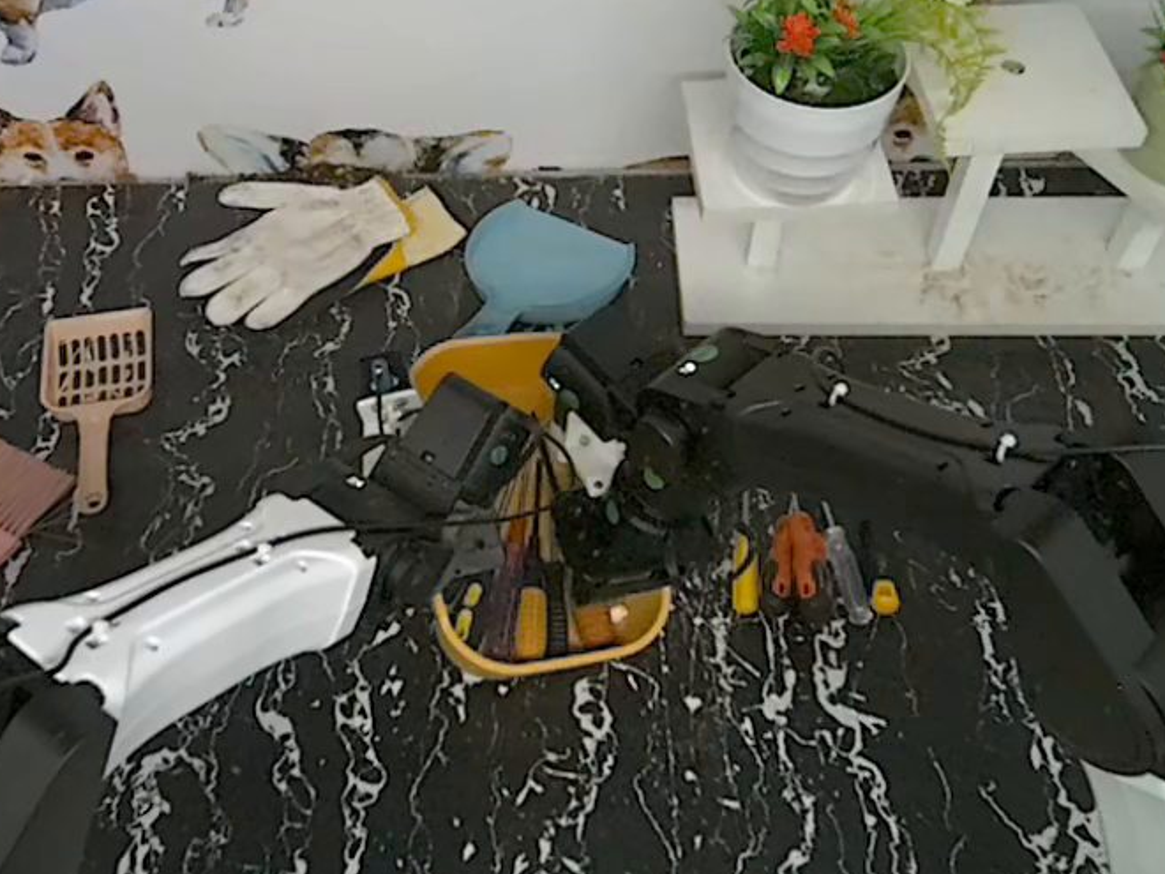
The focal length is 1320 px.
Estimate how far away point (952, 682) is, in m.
0.923
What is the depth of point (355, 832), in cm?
86.2
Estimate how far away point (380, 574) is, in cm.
62.9
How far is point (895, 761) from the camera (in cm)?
88.8
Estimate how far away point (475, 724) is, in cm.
90.8
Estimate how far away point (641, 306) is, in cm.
114.5
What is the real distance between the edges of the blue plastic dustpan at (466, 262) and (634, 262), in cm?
15.1
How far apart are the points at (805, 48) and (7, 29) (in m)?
0.688
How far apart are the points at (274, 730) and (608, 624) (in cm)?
24.2
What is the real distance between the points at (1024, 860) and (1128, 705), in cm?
38.5
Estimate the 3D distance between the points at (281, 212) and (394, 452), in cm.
51.6
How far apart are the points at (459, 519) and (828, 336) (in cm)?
51.0
